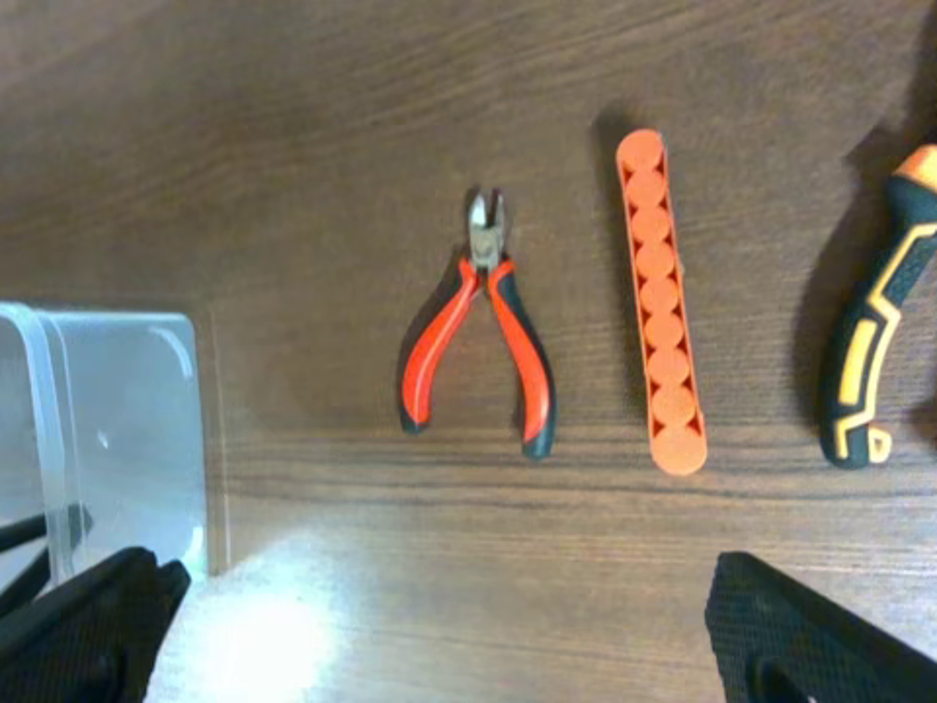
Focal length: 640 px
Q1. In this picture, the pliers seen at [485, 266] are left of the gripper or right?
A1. right

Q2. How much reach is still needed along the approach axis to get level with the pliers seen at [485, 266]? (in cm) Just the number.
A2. 18.4

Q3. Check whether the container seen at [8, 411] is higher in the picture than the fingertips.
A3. yes

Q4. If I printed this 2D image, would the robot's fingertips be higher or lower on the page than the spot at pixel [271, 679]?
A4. higher

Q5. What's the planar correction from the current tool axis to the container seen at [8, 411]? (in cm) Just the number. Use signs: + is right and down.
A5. (-28.5, 14.2)

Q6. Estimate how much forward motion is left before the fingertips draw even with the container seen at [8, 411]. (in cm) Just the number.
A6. 29.3

